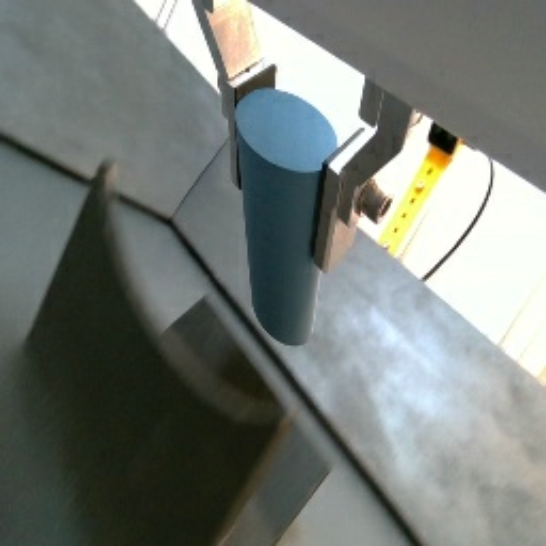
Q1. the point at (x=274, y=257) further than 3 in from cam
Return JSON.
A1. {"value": true}

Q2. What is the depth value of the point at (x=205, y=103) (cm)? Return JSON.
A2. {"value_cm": 53}

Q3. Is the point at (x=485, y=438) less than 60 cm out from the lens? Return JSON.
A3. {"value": true}

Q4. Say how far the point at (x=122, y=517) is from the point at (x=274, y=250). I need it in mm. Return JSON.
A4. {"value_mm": 89}

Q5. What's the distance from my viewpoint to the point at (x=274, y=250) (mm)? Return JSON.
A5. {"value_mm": 135}

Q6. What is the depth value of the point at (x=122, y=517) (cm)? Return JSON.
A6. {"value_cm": 11}

